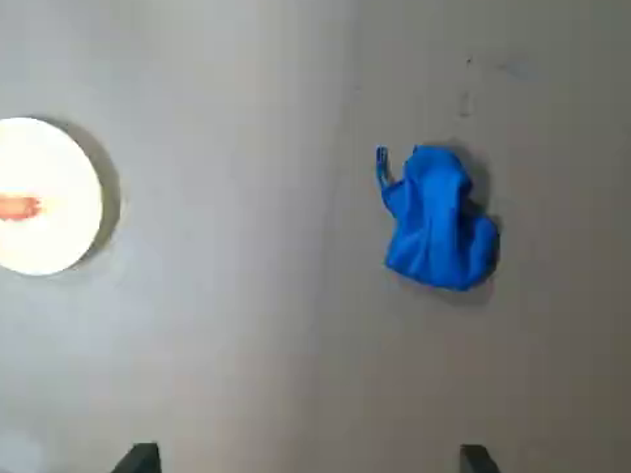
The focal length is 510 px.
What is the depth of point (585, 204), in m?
0.555
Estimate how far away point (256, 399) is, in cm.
63.2
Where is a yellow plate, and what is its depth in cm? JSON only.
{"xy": [28, 182], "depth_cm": 60.5}
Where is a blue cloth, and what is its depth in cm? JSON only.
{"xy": [446, 243], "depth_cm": 54.1}
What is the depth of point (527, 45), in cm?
53.3
